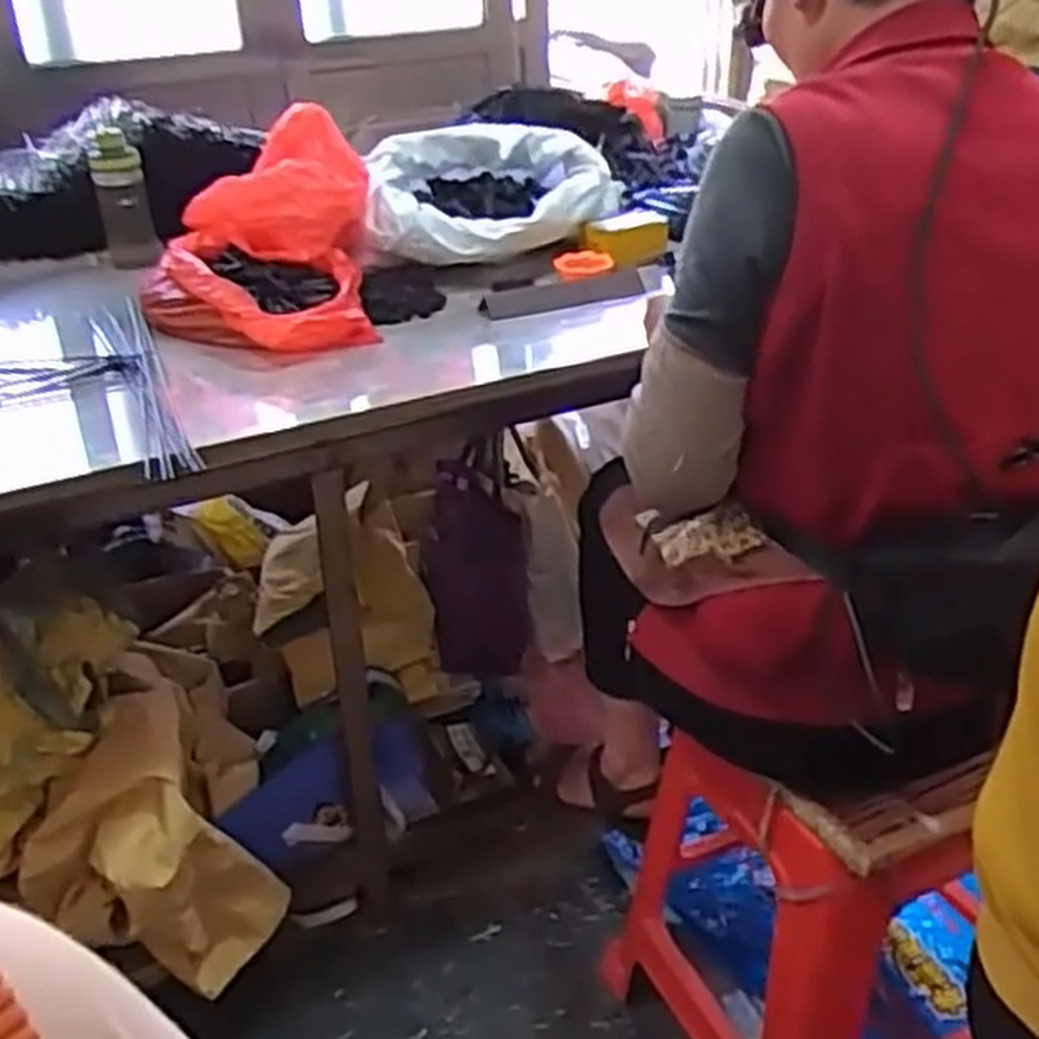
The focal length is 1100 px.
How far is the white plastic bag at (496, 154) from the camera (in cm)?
158.0
